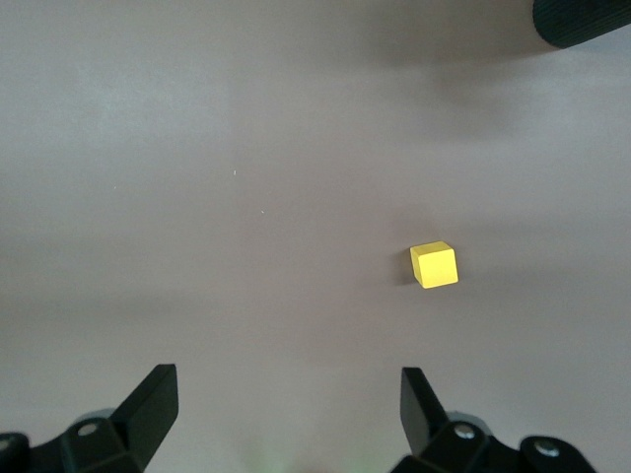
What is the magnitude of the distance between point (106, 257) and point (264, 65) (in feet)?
1.179

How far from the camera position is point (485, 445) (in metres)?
0.100

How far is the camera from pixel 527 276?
571 millimetres

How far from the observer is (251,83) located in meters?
0.507

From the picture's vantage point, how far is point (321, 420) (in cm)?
63.0

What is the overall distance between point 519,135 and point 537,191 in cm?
8.6

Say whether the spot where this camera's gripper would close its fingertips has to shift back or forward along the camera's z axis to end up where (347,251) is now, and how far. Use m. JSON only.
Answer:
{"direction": "forward", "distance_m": 0.398}

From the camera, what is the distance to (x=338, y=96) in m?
0.511

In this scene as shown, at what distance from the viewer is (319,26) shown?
49.1 cm

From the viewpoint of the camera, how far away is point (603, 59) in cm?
50.1

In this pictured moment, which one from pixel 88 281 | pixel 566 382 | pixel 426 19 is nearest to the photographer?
pixel 426 19

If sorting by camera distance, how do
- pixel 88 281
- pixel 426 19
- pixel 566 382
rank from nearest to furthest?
1. pixel 426 19
2. pixel 88 281
3. pixel 566 382

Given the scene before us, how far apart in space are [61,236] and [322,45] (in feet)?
1.512

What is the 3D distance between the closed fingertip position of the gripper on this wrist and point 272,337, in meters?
0.444

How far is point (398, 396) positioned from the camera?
2.031 feet

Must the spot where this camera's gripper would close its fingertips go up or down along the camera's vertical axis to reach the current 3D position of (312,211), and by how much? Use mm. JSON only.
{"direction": "up", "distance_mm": 98}

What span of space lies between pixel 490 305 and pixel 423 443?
0.518 metres

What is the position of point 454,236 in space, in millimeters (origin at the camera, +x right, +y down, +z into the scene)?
(199, -3, 557)

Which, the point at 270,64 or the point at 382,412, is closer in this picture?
the point at 270,64

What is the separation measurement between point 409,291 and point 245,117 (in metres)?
0.345

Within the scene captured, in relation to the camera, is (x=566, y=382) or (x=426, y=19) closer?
(x=426, y=19)

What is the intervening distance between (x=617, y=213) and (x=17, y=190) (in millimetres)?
866

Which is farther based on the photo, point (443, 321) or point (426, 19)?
point (443, 321)

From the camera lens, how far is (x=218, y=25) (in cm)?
49.0

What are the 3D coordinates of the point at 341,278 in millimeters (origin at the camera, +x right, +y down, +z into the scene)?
(35, 60, 572)

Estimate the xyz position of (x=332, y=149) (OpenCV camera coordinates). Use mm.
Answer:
(20, -123, 528)

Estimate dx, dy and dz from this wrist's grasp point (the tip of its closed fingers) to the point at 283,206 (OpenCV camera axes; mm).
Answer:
(-38, -105, 382)
